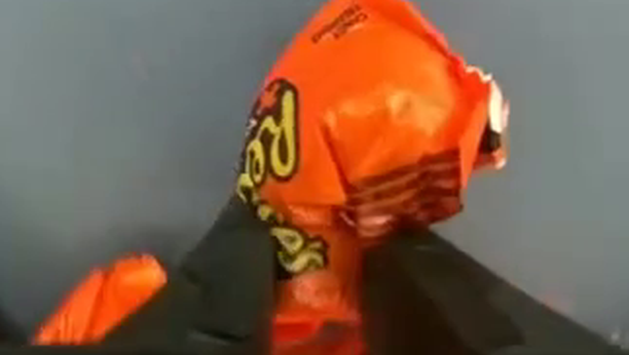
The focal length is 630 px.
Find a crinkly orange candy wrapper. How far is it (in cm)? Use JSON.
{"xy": [380, 116], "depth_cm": 7.7}
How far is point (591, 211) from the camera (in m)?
0.116
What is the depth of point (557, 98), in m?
0.107
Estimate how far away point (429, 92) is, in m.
0.077
